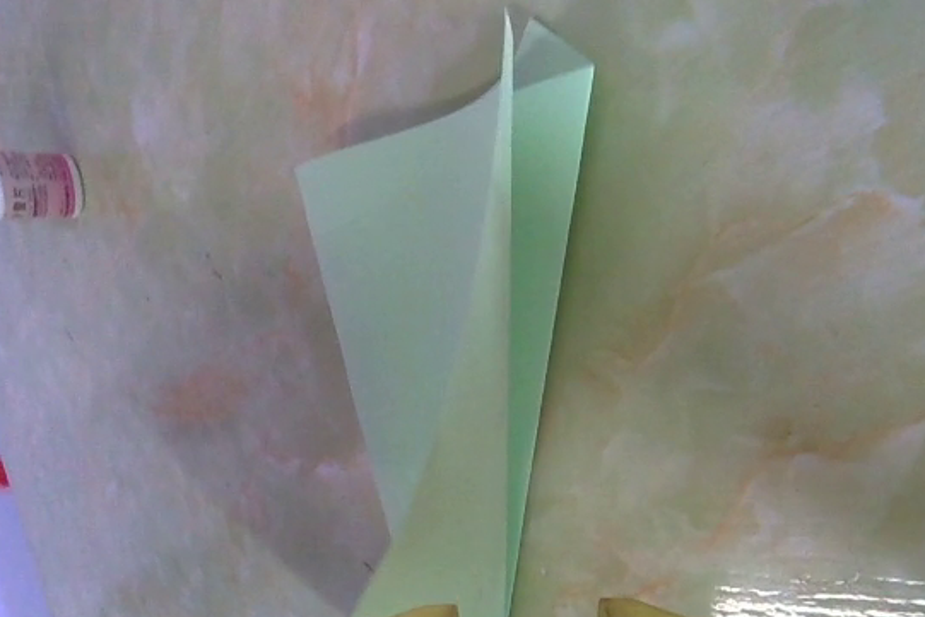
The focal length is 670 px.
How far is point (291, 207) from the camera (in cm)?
18.8
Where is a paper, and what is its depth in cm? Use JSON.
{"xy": [440, 219], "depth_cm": 14.8}
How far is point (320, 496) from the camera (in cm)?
21.0
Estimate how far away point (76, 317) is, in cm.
34.5
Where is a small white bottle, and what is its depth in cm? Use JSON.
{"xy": [7, 183], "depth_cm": 27.5}
